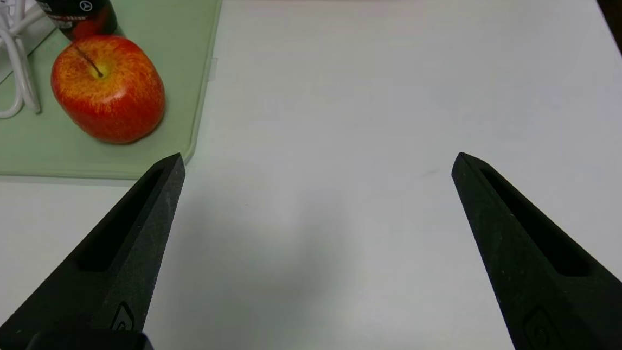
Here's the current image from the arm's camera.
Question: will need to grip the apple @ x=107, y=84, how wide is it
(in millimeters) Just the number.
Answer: 71

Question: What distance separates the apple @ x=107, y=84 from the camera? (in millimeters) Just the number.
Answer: 248

